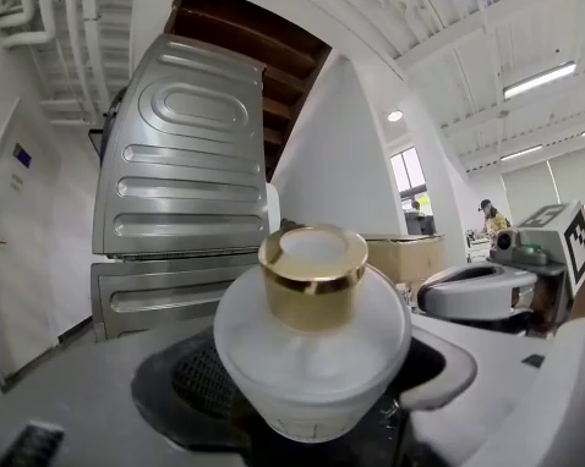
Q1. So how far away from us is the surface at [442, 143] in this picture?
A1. The camera is 97.8 in from the surface at [442, 143].

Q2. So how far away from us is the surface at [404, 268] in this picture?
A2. The camera is 19.3 in from the surface at [404, 268].

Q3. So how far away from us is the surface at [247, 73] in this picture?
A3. The camera is 23.6 in from the surface at [247, 73].

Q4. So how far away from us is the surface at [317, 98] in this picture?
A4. The camera is 58.7 in from the surface at [317, 98].

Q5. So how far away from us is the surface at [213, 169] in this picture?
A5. The camera is 19.6 in from the surface at [213, 169].

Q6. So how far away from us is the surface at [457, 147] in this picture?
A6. The camera is 117.3 in from the surface at [457, 147].

